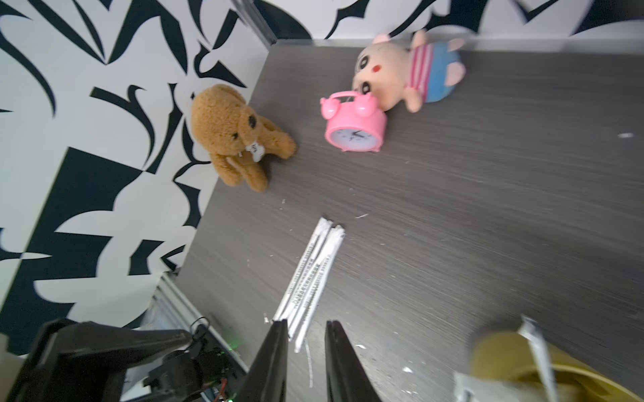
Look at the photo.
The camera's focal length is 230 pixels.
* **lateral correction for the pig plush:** right
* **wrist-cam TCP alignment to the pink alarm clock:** 2.8 inches right, 1.5 inches up
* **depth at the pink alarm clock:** 14.2 inches
